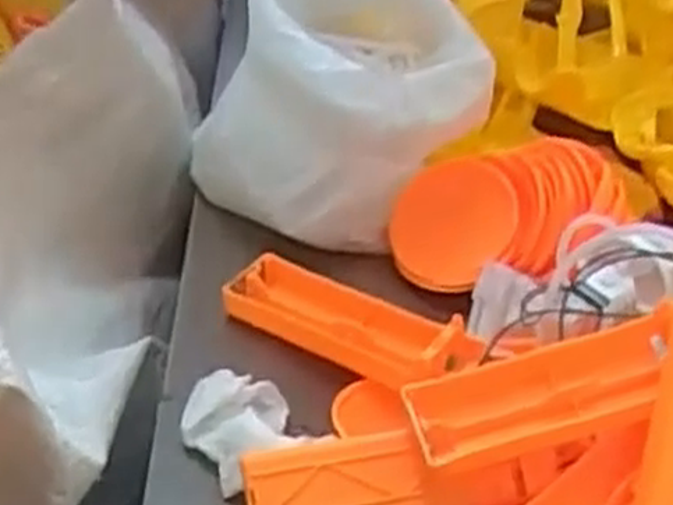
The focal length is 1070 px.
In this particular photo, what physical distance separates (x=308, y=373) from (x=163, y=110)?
138mm

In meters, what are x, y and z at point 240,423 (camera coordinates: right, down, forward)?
(-0.036, 0.065, 0.401)

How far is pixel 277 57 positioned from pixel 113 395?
168 mm

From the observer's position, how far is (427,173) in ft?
1.61

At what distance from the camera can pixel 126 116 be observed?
0.46 m

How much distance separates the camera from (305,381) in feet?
1.43

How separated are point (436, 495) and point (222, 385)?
93 mm

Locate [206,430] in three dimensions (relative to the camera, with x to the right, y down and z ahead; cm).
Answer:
(-4.9, 6.7, 39.7)

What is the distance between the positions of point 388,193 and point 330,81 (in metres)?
0.06

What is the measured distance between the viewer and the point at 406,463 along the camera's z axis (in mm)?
375

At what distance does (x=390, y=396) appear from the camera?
0.43 metres

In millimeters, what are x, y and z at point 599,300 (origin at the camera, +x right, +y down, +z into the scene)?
(99, 18, 411)

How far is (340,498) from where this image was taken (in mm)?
367

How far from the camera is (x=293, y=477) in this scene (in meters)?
0.37

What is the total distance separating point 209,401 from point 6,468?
88 mm

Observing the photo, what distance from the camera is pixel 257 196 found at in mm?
489

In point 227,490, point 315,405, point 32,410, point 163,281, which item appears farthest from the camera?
point 163,281

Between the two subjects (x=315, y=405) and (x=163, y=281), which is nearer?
(x=315, y=405)

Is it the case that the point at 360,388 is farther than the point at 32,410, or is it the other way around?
the point at 360,388

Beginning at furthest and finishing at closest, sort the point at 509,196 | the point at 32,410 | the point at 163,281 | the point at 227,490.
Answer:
the point at 163,281
the point at 509,196
the point at 227,490
the point at 32,410

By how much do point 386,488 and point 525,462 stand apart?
0.160 feet

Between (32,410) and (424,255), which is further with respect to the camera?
(424,255)

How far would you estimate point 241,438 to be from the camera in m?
0.40
